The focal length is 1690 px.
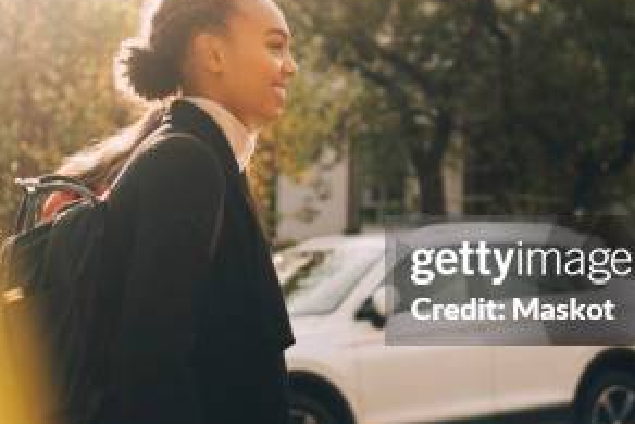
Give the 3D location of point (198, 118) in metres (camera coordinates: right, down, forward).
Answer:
(-0.22, -0.17, 3.15)

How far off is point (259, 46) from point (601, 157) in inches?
552

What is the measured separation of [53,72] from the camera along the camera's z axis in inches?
502

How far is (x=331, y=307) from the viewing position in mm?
10947

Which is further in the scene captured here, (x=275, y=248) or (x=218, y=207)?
(x=275, y=248)

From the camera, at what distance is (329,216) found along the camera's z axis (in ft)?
85.3

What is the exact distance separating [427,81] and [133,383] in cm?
1483

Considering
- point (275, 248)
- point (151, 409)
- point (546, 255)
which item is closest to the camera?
point (151, 409)

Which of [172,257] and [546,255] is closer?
[172,257]

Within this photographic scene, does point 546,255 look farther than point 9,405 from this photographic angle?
Yes

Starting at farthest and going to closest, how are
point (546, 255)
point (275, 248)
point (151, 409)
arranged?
point (275, 248) > point (546, 255) > point (151, 409)

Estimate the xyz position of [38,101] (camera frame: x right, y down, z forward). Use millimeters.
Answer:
(-2113, -837, 12713)

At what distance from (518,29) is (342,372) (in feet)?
24.1

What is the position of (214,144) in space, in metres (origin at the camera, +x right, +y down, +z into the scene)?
(-0.19, -0.12, 3.12)

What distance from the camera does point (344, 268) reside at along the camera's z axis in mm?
11338

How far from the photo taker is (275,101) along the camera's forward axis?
3.27 metres

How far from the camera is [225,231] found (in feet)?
10.0

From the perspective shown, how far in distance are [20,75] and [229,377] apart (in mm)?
9846

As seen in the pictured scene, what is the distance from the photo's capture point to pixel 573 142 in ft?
55.6

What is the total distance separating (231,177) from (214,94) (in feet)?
0.66

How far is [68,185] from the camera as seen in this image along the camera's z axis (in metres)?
3.22

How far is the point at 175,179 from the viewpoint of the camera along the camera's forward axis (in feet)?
9.83

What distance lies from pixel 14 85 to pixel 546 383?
444 cm
